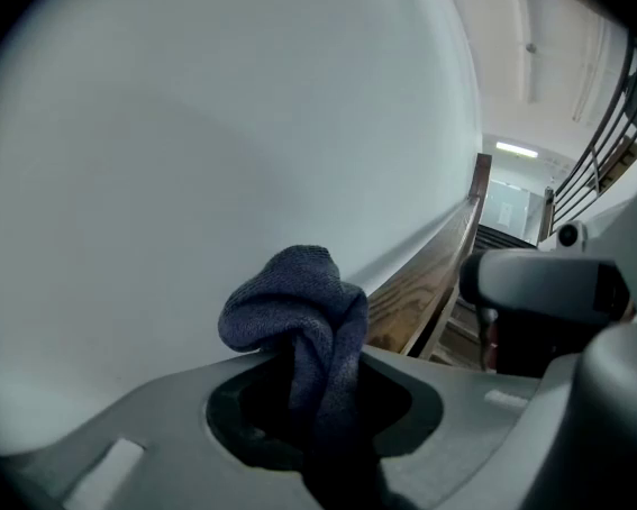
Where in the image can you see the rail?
[425, 292]

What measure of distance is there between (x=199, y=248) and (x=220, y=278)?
2.3 cm

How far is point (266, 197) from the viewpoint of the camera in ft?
0.34

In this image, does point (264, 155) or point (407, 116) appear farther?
point (407, 116)

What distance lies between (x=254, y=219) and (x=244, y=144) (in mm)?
45

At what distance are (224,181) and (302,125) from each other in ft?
0.21

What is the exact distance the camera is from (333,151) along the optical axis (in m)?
0.12

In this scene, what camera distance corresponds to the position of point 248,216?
0.328 feet

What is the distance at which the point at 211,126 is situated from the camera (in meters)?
0.07

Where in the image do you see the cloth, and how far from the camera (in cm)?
[305,326], 8.4 cm

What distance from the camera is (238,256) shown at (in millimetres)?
104

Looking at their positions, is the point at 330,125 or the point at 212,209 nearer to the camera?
the point at 212,209

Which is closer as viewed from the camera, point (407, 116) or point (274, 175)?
point (274, 175)

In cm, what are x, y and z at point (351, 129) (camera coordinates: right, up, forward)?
(2.6, 10.7, 12.5)

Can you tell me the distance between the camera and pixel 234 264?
10.3 centimetres

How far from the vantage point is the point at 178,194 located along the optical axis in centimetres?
7.1

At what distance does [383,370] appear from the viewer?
0.07 meters

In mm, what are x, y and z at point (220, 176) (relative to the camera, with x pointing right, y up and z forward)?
(-53, 43, 82)

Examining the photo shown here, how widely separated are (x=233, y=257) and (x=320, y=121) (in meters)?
0.11
